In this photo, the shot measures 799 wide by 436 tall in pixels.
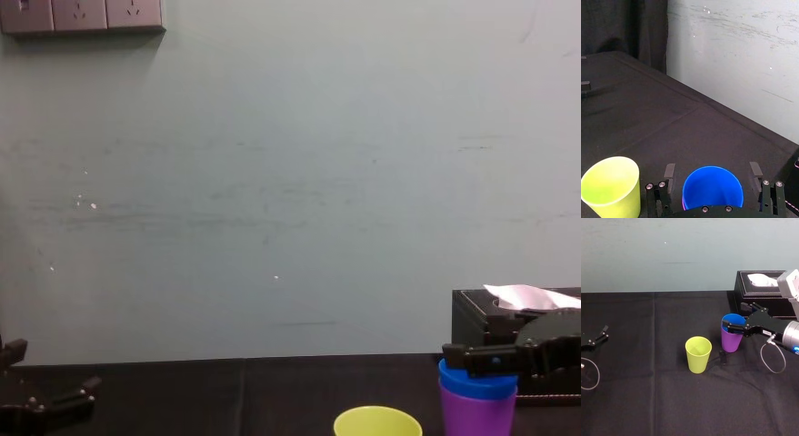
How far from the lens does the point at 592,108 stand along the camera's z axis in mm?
465

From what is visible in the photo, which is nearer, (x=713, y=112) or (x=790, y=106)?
(x=713, y=112)

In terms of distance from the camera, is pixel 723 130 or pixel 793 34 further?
pixel 793 34

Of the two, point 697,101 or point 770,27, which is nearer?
point 697,101

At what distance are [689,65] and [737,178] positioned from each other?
28.81 inches

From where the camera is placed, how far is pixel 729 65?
74.3 cm

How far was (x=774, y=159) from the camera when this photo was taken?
336 millimetres

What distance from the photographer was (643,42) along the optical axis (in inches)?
35.04

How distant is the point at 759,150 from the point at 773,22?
428 millimetres

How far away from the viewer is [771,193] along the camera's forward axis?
0.142 m

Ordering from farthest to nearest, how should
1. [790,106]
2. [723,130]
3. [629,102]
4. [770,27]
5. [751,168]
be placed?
[790,106], [770,27], [629,102], [723,130], [751,168]

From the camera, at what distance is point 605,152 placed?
347 mm

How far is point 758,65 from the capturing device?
2.113ft

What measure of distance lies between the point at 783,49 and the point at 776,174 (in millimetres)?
423

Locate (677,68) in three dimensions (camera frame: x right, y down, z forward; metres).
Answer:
(-0.070, -0.230, 1.034)

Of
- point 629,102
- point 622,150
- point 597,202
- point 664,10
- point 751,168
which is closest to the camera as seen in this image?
point 751,168

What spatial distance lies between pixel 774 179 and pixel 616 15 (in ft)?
2.686

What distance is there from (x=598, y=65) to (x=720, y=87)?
509 mm

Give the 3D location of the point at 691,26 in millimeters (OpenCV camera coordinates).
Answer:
(6, -382, 832)

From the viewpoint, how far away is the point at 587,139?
377 millimetres

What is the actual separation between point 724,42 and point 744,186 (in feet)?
1.939

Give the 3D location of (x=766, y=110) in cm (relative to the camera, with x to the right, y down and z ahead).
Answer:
(30.1, 0.5, 68.1)

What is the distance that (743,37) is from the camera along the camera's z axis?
0.649 m
